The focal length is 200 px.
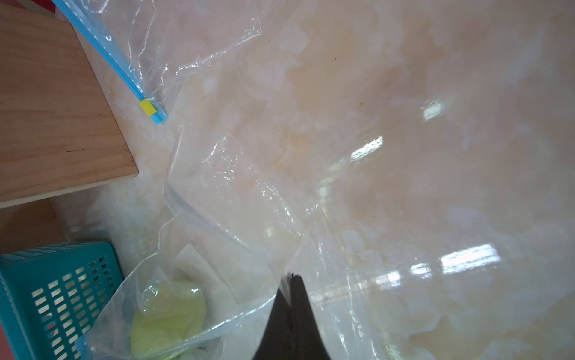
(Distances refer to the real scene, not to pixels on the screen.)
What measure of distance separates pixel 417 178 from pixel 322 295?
10.8 cm

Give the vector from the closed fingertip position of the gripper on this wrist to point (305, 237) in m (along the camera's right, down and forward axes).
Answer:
(0.012, -0.005, 0.060)

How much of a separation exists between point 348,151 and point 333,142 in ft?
0.037

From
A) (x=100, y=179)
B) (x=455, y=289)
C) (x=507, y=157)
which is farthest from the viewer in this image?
(x=100, y=179)

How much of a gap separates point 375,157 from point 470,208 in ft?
0.177

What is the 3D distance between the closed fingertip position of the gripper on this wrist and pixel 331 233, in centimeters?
6.0

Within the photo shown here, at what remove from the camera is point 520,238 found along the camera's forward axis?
10.1cm

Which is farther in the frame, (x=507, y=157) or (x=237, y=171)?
(x=237, y=171)

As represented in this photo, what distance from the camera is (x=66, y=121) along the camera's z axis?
0.210 meters

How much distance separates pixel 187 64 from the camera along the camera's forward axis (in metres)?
0.176

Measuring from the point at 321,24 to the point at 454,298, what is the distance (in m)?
0.172

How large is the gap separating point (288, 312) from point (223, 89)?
15.4 cm

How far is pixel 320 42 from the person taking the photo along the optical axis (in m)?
0.124

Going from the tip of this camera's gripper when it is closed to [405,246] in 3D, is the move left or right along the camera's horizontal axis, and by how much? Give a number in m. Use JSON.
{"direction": "right", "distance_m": 0.072}

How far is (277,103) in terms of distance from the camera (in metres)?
0.145

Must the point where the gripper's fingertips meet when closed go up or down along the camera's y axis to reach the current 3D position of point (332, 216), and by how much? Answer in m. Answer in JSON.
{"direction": "up", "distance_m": 0.023}

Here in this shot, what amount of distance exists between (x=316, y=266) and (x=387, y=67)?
0.133 m

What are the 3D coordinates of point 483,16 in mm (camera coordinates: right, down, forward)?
(89, -67, 91)

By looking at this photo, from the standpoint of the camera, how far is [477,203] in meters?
0.105

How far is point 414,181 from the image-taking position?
116mm

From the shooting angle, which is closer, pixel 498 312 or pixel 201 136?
pixel 498 312

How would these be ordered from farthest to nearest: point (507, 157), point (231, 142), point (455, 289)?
point (231, 142) → point (455, 289) → point (507, 157)

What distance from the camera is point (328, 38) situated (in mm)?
122

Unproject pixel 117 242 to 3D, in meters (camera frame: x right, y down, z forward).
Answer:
(-0.270, 0.099, 0.316)

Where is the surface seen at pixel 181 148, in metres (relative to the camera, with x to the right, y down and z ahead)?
(-0.107, -0.025, 0.201)

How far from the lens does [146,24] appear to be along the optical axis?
19.0 cm

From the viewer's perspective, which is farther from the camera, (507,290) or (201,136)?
(201,136)
